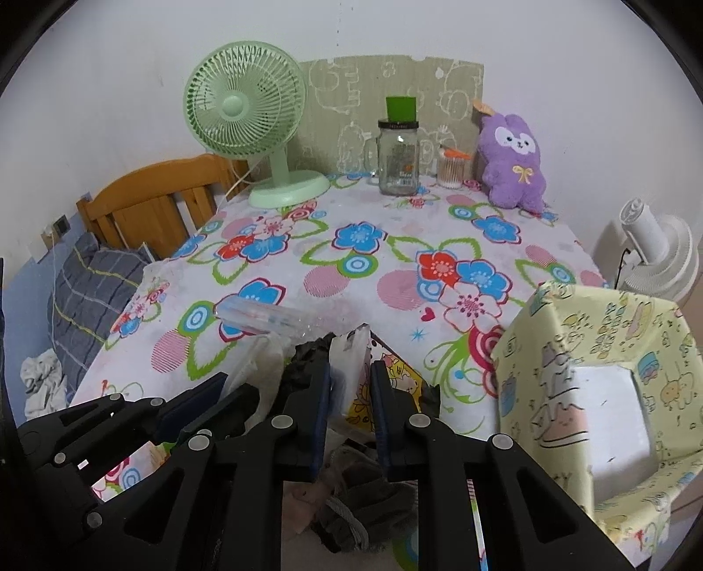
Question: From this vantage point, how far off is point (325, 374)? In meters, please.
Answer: 0.108 meters.

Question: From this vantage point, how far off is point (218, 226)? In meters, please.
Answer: 0.445 meters.

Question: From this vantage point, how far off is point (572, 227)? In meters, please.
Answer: 0.530 meters.

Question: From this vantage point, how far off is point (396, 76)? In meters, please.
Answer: 0.404 meters.

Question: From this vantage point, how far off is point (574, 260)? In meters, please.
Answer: 0.303 meters.

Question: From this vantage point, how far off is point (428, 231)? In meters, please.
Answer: 0.370 meters.

